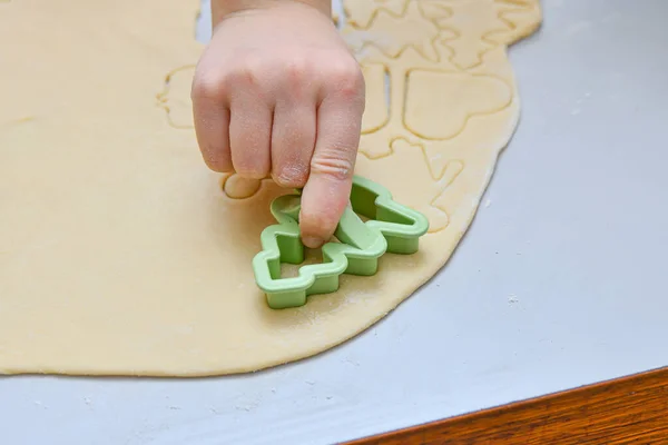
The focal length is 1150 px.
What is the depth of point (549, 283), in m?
0.381
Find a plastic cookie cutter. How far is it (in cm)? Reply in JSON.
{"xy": [335, 256], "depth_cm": 36.9}
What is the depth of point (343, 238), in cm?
37.7
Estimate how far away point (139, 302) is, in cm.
37.0
